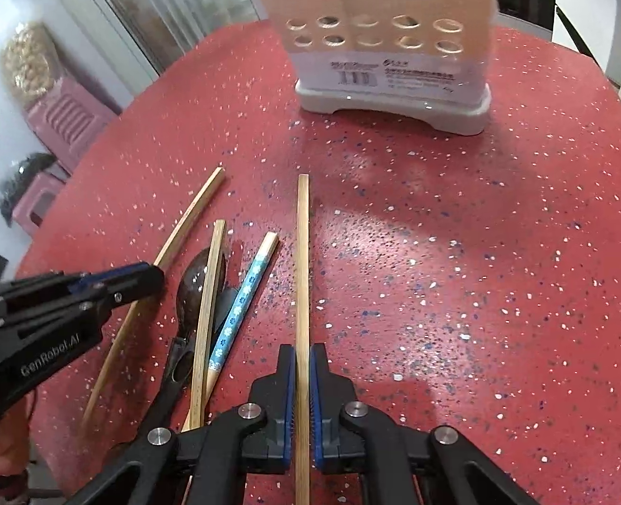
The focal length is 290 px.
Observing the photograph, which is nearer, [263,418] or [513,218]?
[263,418]

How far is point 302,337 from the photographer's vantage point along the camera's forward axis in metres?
0.123

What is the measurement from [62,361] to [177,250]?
0.114 meters

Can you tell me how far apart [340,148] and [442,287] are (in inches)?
4.62

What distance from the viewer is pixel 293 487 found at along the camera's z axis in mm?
103

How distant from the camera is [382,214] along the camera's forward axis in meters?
0.160

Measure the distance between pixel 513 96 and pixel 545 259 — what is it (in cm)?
16.6

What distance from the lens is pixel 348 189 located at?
175mm

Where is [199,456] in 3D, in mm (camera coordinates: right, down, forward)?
(-26, 48, 53)

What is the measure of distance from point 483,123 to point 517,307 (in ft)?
0.427

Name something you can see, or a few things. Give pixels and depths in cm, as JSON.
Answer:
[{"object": "holder", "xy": [393, 51], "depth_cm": 14.4}]

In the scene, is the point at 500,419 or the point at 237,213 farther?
the point at 237,213

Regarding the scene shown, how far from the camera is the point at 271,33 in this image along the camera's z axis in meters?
0.380

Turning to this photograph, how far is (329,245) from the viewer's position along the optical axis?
159 mm

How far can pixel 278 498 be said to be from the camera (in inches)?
3.97

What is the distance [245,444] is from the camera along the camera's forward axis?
0.063 m

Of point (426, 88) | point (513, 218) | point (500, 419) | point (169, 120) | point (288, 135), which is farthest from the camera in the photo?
point (169, 120)

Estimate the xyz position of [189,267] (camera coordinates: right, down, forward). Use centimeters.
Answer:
(-7.6, 0.8, 17.2)
